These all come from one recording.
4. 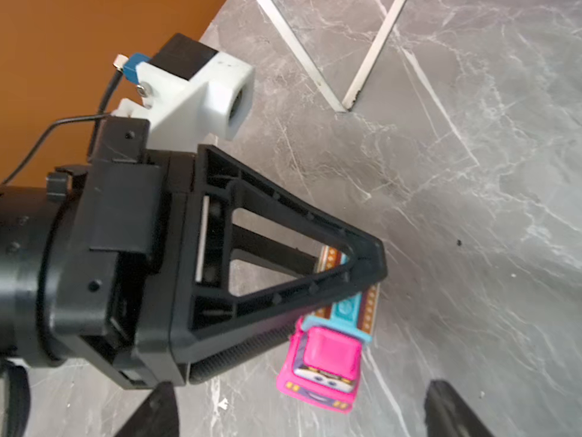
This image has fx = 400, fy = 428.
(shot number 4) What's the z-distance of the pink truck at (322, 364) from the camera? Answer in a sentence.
The camera is 14.9 cm from the pink truck at (322, 364).
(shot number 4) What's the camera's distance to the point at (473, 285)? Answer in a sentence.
Its depth is about 20.4 cm.
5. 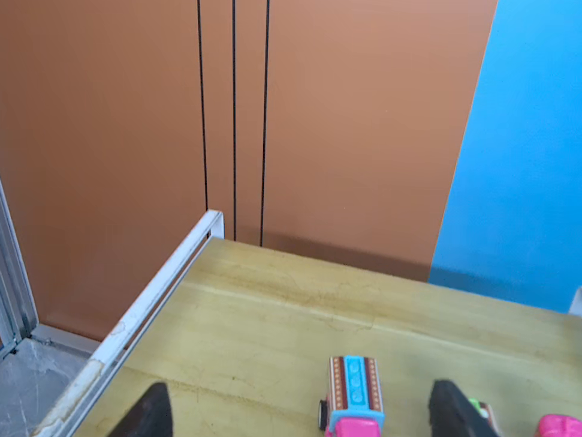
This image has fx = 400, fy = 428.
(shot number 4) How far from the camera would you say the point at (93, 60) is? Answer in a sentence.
The camera is 57.9 cm from the point at (93, 60).
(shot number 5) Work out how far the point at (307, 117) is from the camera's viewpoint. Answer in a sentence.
The camera is 41.4 cm from the point at (307, 117).
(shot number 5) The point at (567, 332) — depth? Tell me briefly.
Roughly 28.3 cm.
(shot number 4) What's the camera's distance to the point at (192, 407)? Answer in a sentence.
It's about 28.1 cm away.
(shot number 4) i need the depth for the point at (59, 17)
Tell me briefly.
Looks like 54.1 cm.
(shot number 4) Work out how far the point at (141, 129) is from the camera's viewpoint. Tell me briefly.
12.8 cm or so.
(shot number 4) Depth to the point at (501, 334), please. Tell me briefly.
About 18.7 cm.
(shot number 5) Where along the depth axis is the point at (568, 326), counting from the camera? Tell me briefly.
Roughly 28.9 cm from the viewpoint.
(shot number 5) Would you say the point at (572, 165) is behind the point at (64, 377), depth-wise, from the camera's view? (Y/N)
N
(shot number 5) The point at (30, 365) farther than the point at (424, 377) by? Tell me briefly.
About 38.6 cm.
